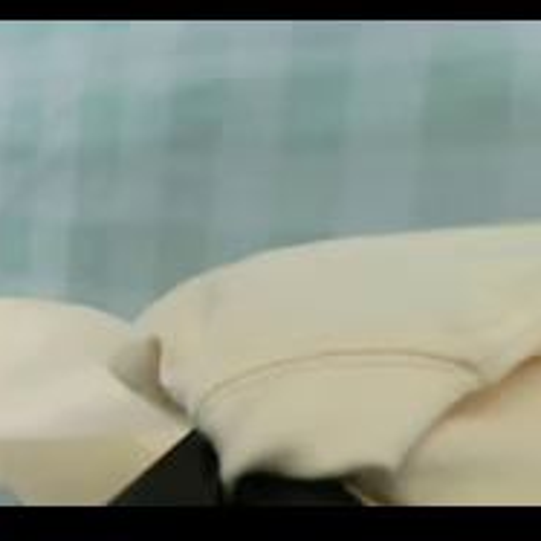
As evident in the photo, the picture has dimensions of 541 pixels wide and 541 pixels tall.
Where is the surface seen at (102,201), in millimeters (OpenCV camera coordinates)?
(-107, -45, 421)

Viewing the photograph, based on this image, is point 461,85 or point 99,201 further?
point 99,201

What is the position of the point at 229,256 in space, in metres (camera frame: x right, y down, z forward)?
(-0.022, -0.008, 0.366)

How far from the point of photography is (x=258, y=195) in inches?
14.11

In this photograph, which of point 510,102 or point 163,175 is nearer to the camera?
point 510,102

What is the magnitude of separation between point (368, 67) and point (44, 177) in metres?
0.238

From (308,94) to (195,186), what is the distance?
0.083m

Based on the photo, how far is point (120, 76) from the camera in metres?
0.417

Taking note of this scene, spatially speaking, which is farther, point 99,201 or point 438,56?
point 99,201

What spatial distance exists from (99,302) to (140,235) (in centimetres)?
5.2

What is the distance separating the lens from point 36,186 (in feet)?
1.491

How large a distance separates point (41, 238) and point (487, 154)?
0.293 meters

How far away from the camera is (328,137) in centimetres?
33.9

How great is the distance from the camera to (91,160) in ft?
1.402

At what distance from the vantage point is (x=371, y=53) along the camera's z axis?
1.081 feet

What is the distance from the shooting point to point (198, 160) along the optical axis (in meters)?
0.381

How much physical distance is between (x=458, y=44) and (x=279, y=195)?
0.358 feet

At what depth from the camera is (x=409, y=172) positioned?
1.037 feet

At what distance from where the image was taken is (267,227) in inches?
13.98

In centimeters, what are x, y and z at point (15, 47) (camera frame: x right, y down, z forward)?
(-18.2, -16.0, 47.3)

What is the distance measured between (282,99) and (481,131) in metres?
0.106
